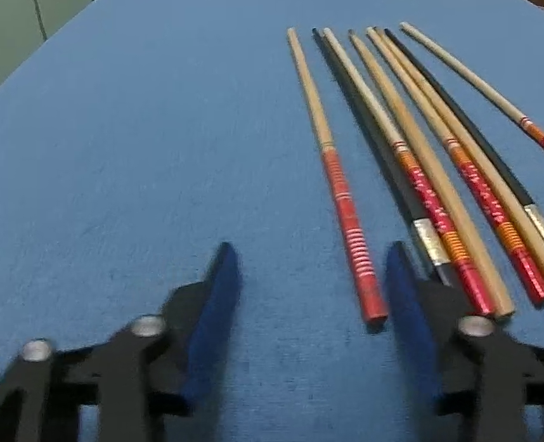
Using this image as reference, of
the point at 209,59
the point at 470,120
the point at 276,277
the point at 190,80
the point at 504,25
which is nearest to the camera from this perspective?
the point at 276,277

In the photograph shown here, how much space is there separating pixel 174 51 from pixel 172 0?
15.7cm

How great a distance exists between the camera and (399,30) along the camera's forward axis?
0.27m

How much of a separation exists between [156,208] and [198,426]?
0.09 metres

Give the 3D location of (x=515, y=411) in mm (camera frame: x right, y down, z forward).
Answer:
(41, 36, 53)

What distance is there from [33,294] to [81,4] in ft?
6.58

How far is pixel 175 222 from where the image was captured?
150 mm

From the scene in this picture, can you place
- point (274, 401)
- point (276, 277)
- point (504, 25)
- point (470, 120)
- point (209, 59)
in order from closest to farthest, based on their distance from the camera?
point (274, 401) < point (276, 277) < point (470, 120) < point (209, 59) < point (504, 25)

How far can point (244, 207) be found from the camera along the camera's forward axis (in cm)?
15.3

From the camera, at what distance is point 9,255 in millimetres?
141

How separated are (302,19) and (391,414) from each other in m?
0.30

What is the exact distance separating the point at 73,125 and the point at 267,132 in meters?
0.12

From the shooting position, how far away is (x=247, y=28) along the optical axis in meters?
0.29

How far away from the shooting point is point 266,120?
0.19m

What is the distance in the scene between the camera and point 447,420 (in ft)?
0.30

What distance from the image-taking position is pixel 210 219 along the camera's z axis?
0.15m

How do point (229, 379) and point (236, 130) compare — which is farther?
point (236, 130)

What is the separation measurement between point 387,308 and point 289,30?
234 millimetres

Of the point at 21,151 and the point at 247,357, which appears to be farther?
the point at 21,151

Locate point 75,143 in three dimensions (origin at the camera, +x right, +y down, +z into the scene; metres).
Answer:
(-0.110, -0.039, 0.193)

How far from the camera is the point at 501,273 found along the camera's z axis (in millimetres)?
121

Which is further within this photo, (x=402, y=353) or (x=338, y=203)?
(x=338, y=203)

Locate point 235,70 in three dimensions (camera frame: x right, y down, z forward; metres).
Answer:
(-0.025, -0.095, 0.235)
